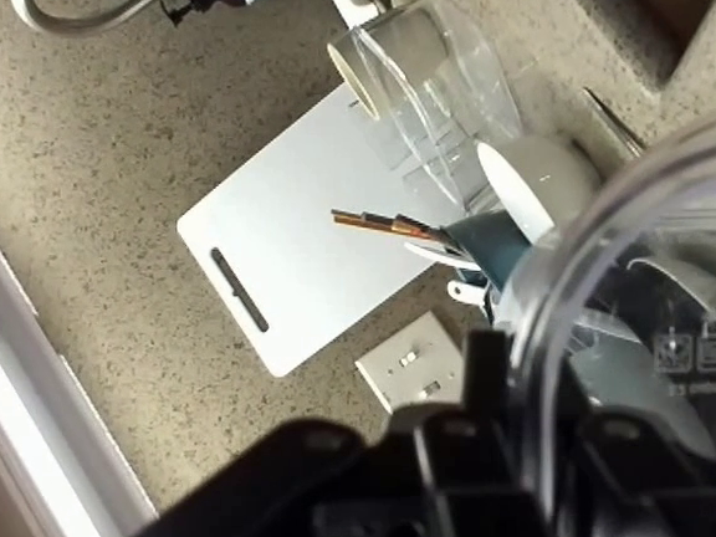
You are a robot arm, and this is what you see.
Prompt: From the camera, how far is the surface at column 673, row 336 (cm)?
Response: About 55.9 cm.

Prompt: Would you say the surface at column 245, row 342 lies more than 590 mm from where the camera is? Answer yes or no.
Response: Yes.

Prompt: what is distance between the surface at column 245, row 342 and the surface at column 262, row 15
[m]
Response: About 0.424 m.

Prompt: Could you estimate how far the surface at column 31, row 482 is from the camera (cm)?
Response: About 84.4 cm.

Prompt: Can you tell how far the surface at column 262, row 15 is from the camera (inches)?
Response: About 47.0 in.

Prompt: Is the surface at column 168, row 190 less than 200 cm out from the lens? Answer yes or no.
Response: Yes.

